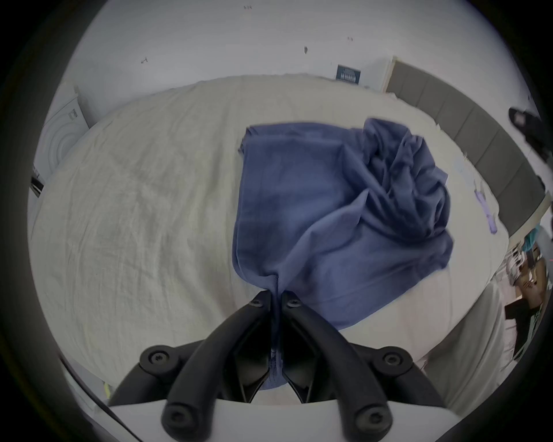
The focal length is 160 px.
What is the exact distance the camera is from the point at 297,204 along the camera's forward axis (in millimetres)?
162

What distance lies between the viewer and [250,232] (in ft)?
0.484

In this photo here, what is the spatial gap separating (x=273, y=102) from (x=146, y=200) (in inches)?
13.45

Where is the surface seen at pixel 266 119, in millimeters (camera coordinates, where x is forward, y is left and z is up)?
(271, 19, 193)

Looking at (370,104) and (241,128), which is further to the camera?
(370,104)

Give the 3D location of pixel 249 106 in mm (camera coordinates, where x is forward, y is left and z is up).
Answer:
(305, 61, 257)

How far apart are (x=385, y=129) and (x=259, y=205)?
0.231 metres

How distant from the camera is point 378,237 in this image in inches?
5.95

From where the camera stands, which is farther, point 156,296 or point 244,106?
point 244,106

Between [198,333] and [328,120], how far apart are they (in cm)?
40.0

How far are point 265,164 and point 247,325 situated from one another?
0.159 meters

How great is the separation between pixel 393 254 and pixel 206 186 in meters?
0.222

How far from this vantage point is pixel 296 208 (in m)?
0.160

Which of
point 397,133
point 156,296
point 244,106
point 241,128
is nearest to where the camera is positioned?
point 156,296

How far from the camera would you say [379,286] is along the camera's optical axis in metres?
0.133

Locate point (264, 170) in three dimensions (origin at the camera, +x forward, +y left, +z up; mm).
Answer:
(175, 14, 57)

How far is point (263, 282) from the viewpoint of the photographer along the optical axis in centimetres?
12.3

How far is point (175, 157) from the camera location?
20.6 cm

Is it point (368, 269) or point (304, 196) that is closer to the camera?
point (368, 269)

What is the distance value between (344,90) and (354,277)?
73.9 centimetres

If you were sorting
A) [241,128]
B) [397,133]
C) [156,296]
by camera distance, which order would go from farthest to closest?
[241,128] > [397,133] > [156,296]

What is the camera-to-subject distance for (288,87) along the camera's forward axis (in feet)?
1.414

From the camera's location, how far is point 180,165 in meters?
0.197
